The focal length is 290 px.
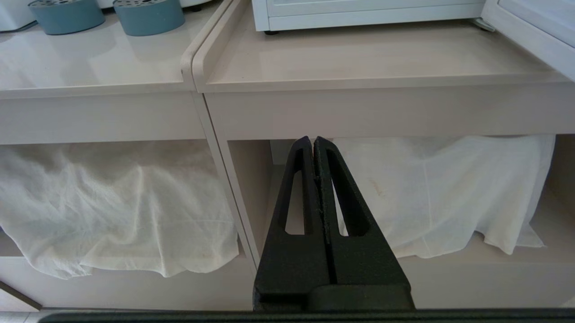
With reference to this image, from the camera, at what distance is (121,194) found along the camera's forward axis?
2.310 feet

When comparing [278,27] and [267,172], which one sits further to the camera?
[267,172]

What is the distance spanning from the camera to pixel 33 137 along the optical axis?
0.473 meters

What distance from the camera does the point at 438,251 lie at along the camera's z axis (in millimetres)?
699

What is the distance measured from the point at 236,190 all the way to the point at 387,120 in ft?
0.968

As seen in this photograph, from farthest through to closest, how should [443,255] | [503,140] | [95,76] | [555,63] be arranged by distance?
1. [443,255]
2. [503,140]
3. [95,76]
4. [555,63]

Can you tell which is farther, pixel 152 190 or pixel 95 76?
pixel 152 190

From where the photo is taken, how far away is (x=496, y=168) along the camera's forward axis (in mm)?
580

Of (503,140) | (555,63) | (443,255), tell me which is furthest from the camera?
(443,255)

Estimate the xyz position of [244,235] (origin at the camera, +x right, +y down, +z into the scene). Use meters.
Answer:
(-0.099, 0.168, 0.653)

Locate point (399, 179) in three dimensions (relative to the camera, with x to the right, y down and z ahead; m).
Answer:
(0.236, 0.039, 0.624)

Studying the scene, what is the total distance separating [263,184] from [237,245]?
0.168m

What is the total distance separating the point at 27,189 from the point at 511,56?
1062mm

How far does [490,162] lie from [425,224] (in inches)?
7.49

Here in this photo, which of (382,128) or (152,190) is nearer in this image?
(382,128)

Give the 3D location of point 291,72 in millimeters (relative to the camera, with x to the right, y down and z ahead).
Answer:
(3, -118, 389)

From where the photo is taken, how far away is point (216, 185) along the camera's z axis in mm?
702

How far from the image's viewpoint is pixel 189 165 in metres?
0.699

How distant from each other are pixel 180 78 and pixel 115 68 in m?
0.124

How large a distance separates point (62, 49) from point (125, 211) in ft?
1.276

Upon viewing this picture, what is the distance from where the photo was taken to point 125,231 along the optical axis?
74.8 centimetres

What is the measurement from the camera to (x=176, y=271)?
2.423 feet

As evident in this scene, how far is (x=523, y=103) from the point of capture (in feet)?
1.259
